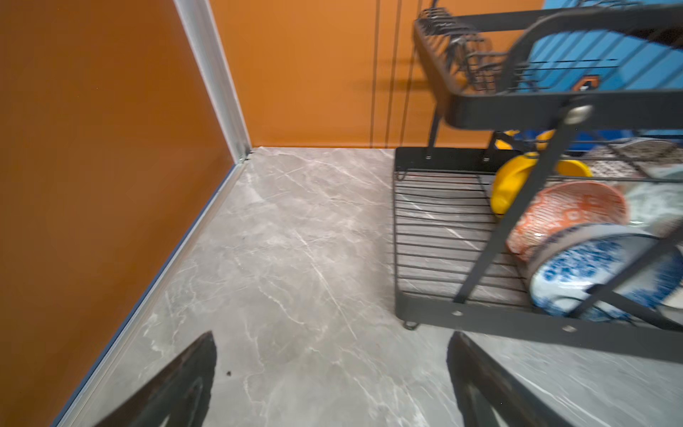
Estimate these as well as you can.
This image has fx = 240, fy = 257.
(1) What's the difference between how far the surface at column 221, row 30 is and how far the surface at column 138, row 76 is from the camera? Tell me briefly.
Solution: 128 mm.
(2) How far is the surface at column 116, row 404 from where the picture was taken? Tell me briefly.
Solution: Maybe 247 mm.
(3) Is the camera closer to the surface at column 269, row 309 than to the surface at column 372, row 142? True or false?
Solution: true
